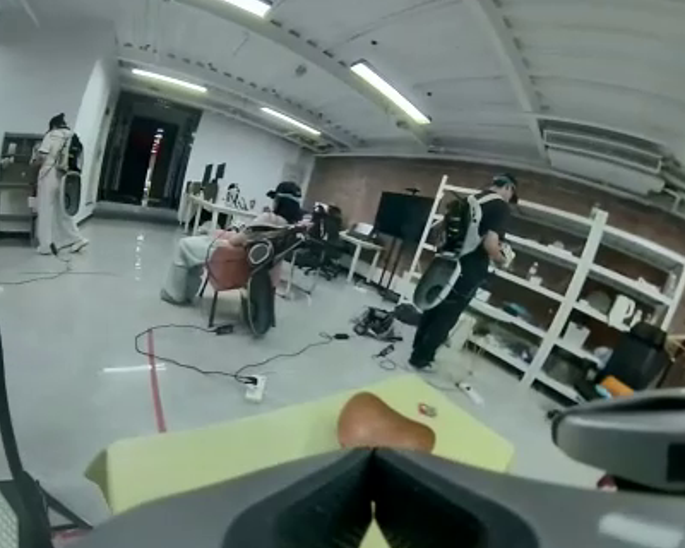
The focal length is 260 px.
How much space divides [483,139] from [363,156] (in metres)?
2.726

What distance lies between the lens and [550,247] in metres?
2.220

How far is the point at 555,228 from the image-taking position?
2623 mm

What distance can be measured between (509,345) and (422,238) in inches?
71.30

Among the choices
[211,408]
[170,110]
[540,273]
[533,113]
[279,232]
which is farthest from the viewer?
[170,110]

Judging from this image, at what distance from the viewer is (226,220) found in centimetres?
396.5

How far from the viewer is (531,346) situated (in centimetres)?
260.1

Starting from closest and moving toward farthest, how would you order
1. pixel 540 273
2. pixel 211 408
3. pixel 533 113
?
pixel 211 408
pixel 533 113
pixel 540 273

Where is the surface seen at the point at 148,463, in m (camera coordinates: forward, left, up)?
(0.346, 0.377, -0.332)

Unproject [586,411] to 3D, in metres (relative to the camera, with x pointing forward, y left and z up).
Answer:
(0.097, -0.141, -0.075)

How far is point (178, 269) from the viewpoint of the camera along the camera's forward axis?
6.086 feet

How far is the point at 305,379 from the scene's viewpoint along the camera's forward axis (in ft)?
4.751

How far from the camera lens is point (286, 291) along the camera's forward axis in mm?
2781

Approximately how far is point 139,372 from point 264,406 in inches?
26.73

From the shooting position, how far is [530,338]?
8.767 ft

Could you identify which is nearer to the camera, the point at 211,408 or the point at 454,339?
the point at 211,408

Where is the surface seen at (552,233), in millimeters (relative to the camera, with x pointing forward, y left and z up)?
(2653, -2568, 599)

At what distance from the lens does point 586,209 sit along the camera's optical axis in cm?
238.9

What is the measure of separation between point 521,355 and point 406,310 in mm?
1512

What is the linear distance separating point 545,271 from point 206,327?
3597 mm

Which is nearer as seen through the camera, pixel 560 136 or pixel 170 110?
pixel 560 136

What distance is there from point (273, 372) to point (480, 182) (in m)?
3.791

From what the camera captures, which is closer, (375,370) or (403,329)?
(375,370)
